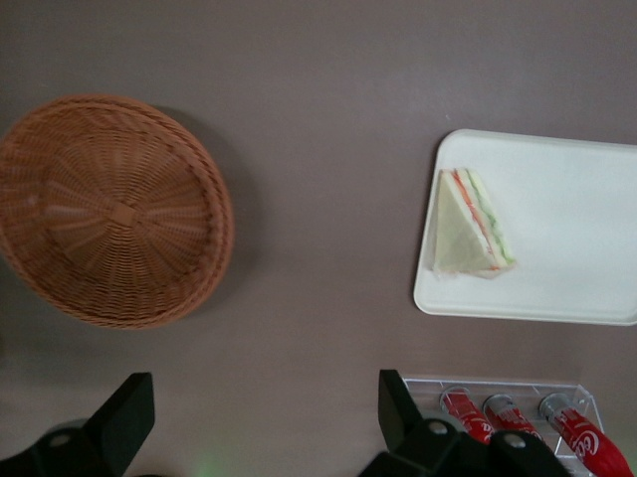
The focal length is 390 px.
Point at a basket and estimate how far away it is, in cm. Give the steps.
Location: (117, 224)
Edge pixels: (116, 96), (116, 327)
Size in the image = 327 - 96 = 231 px
Actual size: about 28.8 cm
Depth = focal length * actual size / size in the image = 390 * 28.8 / 231 = 48.6 cm
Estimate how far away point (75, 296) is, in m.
0.509
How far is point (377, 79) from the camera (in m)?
0.487
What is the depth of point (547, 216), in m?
0.546
